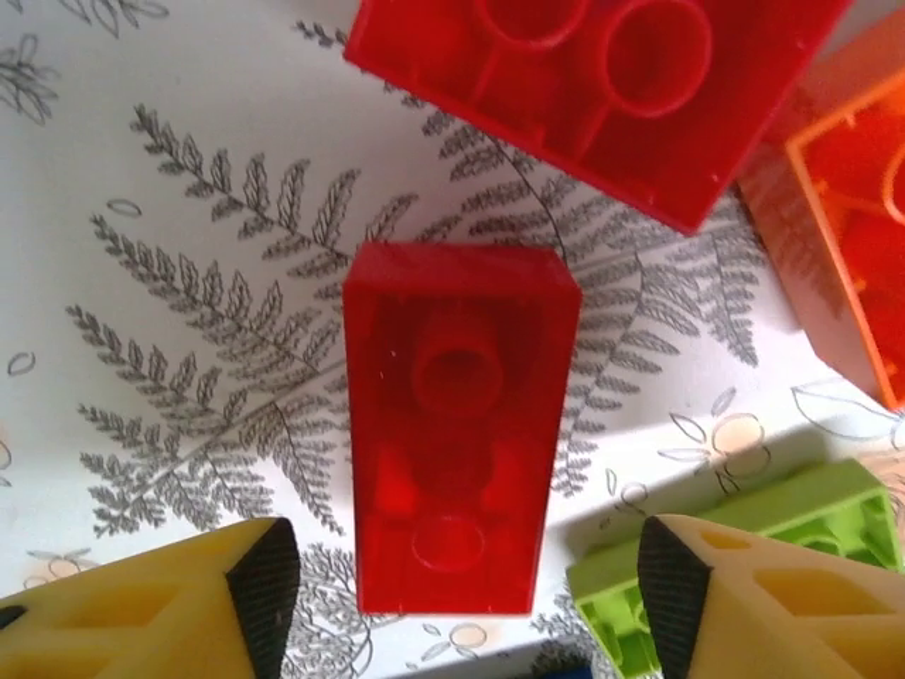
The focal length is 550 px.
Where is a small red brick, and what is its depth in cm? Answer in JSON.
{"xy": [461, 425], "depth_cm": 8.3}
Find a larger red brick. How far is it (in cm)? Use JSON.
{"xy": [607, 85], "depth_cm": 6.2}
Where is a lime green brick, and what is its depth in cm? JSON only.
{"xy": [754, 514], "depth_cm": 11.0}
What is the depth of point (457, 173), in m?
0.089
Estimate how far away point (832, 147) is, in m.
0.070
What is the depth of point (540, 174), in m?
0.089
